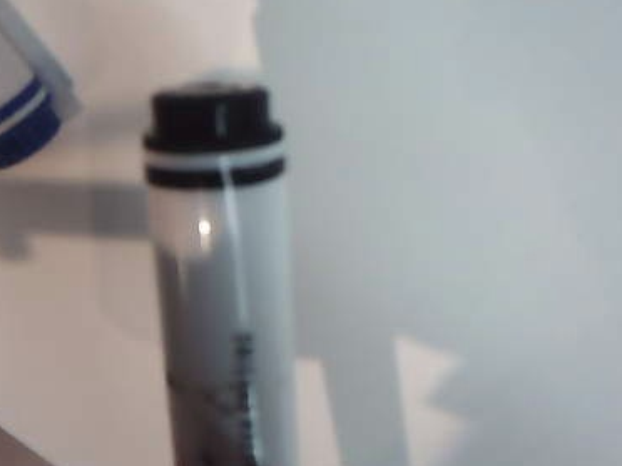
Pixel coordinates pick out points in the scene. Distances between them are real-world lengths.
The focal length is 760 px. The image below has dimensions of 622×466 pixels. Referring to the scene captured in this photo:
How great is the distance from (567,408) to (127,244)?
0.096m

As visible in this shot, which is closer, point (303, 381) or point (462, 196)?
point (462, 196)

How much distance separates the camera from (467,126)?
0.120 meters

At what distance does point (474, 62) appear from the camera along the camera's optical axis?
0.370 feet

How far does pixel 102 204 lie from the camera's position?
136mm

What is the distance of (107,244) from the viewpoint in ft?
0.466

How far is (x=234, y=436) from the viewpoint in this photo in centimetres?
8.7

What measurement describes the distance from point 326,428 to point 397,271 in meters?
0.049

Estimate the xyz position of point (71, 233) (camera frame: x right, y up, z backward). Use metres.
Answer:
(-0.044, 0.000, -0.141)

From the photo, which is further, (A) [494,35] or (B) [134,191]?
(B) [134,191]

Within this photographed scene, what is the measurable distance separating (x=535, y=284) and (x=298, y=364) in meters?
0.051

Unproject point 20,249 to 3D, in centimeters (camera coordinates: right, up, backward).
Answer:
(-5.5, -0.3, -14.5)

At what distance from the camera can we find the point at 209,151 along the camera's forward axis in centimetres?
8.6

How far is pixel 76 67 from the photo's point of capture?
0.390 ft

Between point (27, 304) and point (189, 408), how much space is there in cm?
7.9

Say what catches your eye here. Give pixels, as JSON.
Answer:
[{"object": "black marker", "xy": [223, 308]}]

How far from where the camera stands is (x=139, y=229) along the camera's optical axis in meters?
0.139

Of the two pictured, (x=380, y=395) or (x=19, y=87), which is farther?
(x=380, y=395)
